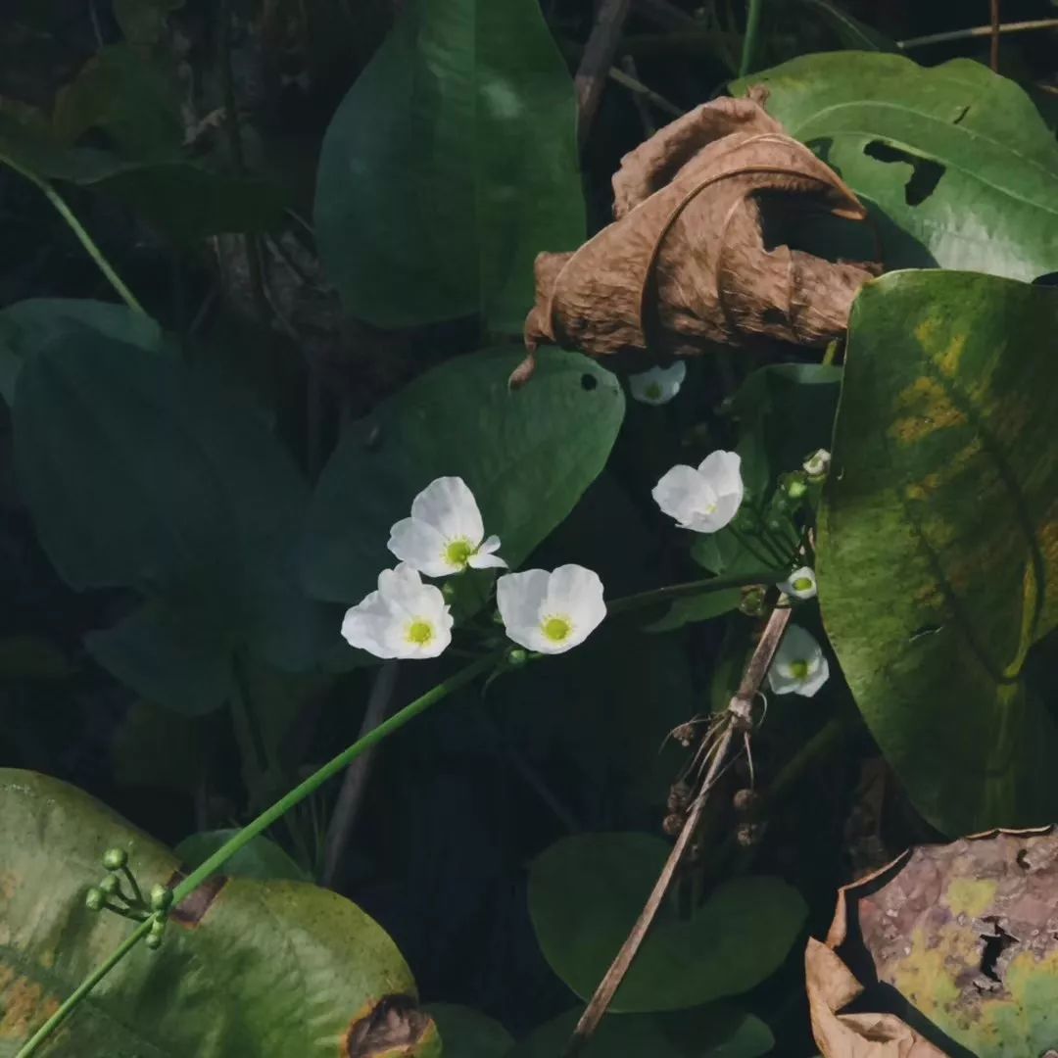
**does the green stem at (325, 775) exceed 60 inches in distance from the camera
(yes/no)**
No.

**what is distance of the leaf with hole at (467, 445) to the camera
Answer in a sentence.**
The estimated depth of the leaf with hole at (467, 445) from the camera is 27 inches.

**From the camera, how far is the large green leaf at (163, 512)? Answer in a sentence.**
The depth of the large green leaf at (163, 512) is 28 inches.

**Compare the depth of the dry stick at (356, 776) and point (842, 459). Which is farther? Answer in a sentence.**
Checking the dry stick at (356, 776) against point (842, 459), the farther from the camera turns out to be the dry stick at (356, 776).

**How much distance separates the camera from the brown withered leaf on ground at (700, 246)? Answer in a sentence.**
From where the picture was taken, the brown withered leaf on ground at (700, 246) is about 26 inches away.

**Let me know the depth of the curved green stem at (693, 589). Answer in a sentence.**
From the viewpoint of this photo, the curved green stem at (693, 589) is 25 inches away.

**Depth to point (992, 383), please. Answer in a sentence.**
In this image, the depth of point (992, 383) is roughly 23 inches.

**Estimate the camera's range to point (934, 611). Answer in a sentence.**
The z-distance from the camera to point (934, 611) is 24 inches.

